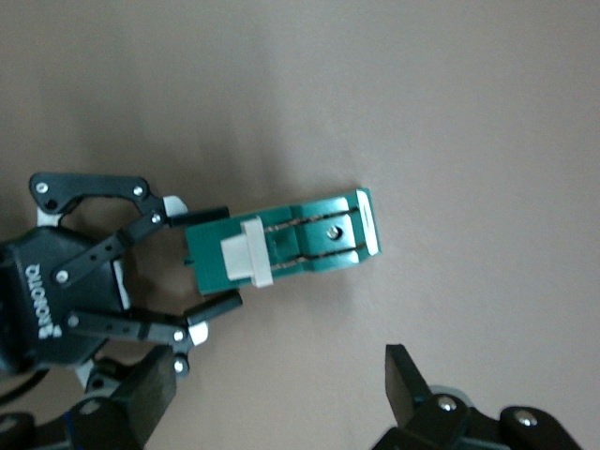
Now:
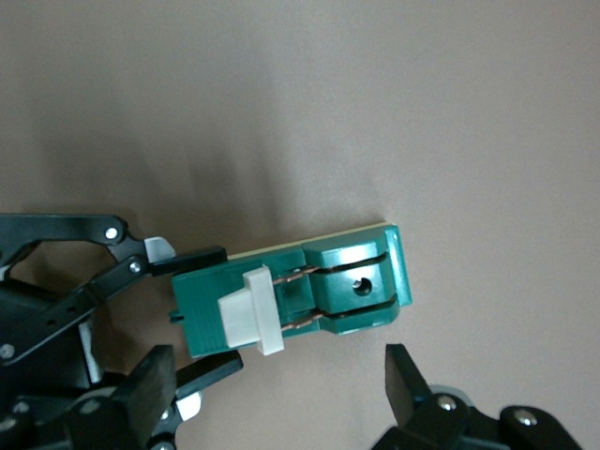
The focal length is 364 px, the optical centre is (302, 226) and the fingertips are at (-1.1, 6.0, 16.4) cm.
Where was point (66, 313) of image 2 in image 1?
[104, 251]
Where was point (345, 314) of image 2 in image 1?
[321, 256]
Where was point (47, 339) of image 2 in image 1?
[91, 270]
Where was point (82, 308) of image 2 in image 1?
[116, 248]
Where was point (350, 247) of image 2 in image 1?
[326, 202]
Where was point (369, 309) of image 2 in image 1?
[342, 253]
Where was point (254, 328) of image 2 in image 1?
[249, 266]
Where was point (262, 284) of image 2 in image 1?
[255, 230]
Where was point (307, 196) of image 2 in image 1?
[296, 165]
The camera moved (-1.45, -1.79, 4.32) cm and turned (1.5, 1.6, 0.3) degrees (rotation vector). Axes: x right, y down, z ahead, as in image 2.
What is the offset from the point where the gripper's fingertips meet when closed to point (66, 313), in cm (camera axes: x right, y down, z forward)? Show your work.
Match in image 1: (104, 251)
Lens distortion: small
With the camera's turn undone = (104, 251) rotated by (-1.5, -1.6, -0.3) degrees = (90, 262)
Disparity in y = 262 - 313 = -51 px
Pixels from centre = 262 - 226 = 36 px
Depth = (focal length * move down - pixels from centre * move ahead) / disparity = (364 * (-1.79) - 36 * 4.32) / (-51) = (-651.56 - 155.52) / (-51) = -807.08 / (-51) = 15.8 cm
Right of the camera ~ -10.4 cm
Down from the camera ~ 3.8 cm
From the fingertips = (right, down, depth) - fingertips = (-10.4, 3.8, 15.8) - (-1.1, 6.0, 16.4) = (-9.3, -2.2, -0.6) cm
Between the fingers? no
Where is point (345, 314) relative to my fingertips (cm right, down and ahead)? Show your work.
Match in image 1: (321, 256)
Lens distortion: small
With the camera's turn undone = (321, 256) rotated by (-1.5, -1.6, -0.3) degrees = (311, 266)
Disparity in y = 266 - 314 = -48 px
Pixels from centre = 266 - 226 = 40 px
Depth = (focal length * move down - pixels from centre * move ahead) / disparity = (364 * (-1.79) - 40 * 4.32) / (-48) = (-651.56 - 172.8) / (-48) = -824.36 / (-48) = 17.2 cm
Right of the camera = (x - centre x) * depth / focal length = (345 - 302) * 17.2 / 364 = 2.0 cm
Down from the camera = (y - centre y) * depth / focal length = (314 - 226) * 17.2 / 364 = 4.2 cm
From the fingertips = (right, down, depth) - fingertips = (2.0, 4.2, 17.2) - (-1.1, 6.0, 16.4) = (3.1, -1.8, 0.8) cm
Between the fingers? maybe
